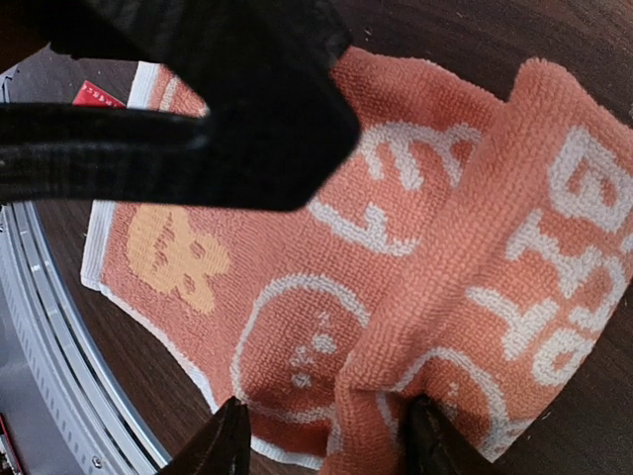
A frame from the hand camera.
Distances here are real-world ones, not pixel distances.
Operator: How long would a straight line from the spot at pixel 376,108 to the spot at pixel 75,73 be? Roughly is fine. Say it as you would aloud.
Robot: twenty-eight centimetres
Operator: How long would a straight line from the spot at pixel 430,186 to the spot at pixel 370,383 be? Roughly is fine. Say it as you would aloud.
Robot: five centimetres
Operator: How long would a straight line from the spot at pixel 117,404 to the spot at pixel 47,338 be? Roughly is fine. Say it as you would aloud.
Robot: eleven centimetres
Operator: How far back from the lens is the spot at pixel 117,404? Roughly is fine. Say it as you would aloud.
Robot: sixteen centimetres
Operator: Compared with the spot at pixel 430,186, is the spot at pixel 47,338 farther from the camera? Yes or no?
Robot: yes
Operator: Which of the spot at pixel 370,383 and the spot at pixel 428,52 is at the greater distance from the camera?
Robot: the spot at pixel 428,52
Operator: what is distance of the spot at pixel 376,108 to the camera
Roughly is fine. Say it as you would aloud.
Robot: eight centimetres
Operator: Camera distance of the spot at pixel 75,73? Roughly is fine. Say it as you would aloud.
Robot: twenty-one centimetres
